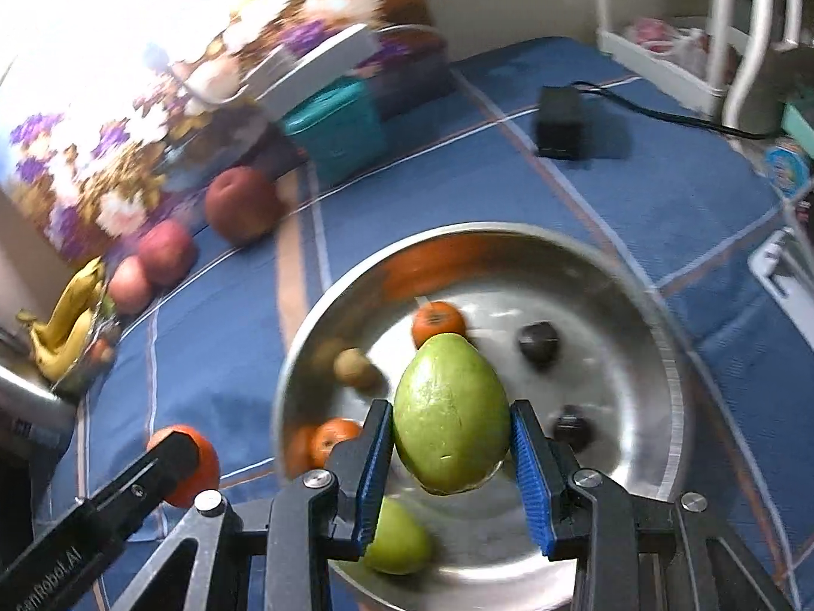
<question>Any idea how wide the green mango at (x=450, y=408) is?</question>
<answer>Roughly 0.037 metres.</answer>
<question>What distance is the teal box at (x=337, y=129) from the camera at?</question>
<answer>Close to 0.286 metres.</answer>
<question>Estimate, in the real 3D scene, the distance from the green mango at (x=450, y=408) to the steel bowl at (x=510, y=275).</question>
<answer>It's about 0.148 metres.</answer>
<question>which one closer to camera, the green mango at (x=450, y=408) or the steel bowl at (x=510, y=275)?</question>
<answer>The green mango is in front.</answer>
